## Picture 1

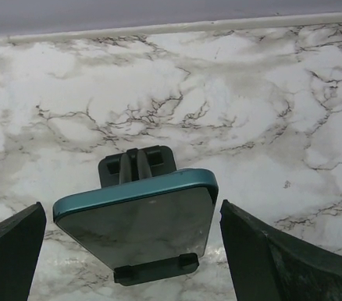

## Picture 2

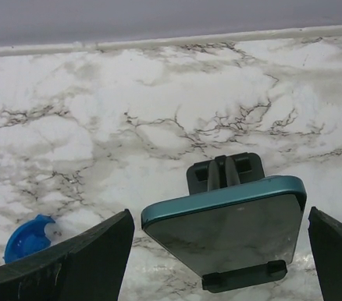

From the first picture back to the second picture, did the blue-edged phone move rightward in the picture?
Yes
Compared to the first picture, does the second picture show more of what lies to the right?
No
